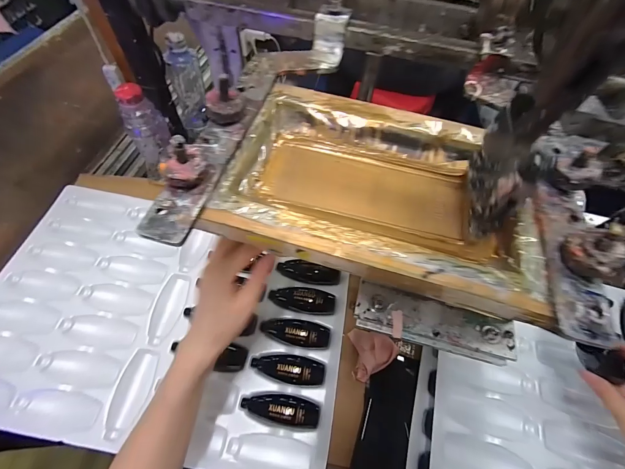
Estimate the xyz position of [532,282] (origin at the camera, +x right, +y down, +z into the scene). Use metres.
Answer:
(0.141, 0.031, 0.192)

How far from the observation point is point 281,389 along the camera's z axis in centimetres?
41.4

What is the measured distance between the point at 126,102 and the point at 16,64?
0.777 meters

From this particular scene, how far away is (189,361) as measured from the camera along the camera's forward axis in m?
0.286

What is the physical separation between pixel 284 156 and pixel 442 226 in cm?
14.4

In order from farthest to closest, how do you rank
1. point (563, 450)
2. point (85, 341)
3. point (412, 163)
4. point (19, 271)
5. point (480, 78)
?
point (19, 271) > point (85, 341) > point (563, 450) > point (480, 78) > point (412, 163)

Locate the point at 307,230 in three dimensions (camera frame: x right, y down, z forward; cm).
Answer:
(-0.3, -0.2, 20.4)

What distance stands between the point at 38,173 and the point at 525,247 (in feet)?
3.053

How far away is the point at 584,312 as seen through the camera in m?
0.179

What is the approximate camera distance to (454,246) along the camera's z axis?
22.7 centimetres

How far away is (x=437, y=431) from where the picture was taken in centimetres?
36.1

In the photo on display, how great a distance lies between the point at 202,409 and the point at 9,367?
0.891 ft

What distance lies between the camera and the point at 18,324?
43.8cm

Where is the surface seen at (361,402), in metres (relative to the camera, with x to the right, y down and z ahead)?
(0.070, 0.237, 0.423)

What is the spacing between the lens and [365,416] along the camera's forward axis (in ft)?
1.360

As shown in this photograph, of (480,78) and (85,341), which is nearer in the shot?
(480,78)

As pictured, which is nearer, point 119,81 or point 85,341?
point 85,341

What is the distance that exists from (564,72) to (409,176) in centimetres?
12.2

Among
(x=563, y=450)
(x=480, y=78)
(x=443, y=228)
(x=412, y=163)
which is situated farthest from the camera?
(x=563, y=450)

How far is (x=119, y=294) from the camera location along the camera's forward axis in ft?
1.551

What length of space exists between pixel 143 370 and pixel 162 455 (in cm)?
17.0

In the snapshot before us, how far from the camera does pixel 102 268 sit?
0.494m

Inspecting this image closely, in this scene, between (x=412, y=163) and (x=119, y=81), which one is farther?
(x=119, y=81)
